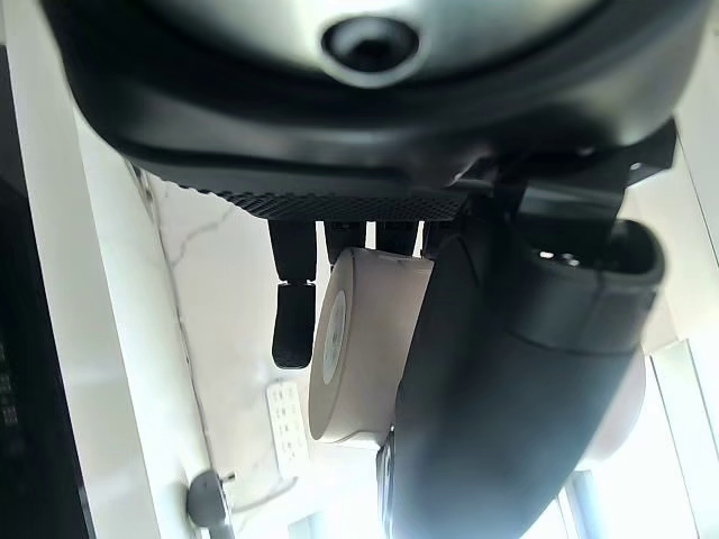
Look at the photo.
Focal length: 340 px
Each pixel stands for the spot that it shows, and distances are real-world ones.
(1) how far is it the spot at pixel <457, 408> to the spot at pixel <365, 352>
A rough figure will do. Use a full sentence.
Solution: Between the spot at pixel <457, 408> and the spot at pixel <365, 352>, the distance is 3 centimeters.
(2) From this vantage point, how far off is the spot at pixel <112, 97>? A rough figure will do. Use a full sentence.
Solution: The distance from the camera to the spot at pixel <112, 97> is 4 centimeters.
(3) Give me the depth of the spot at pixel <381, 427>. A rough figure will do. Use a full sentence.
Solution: In camera coordinates, the spot at pixel <381, 427> has a depth of 10 centimeters.
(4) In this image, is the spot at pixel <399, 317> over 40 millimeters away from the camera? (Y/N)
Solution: Y
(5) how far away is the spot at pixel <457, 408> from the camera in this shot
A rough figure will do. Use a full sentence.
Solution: From the lens, the spot at pixel <457, 408> is about 7 centimeters away.
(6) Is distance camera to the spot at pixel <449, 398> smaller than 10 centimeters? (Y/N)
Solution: Y
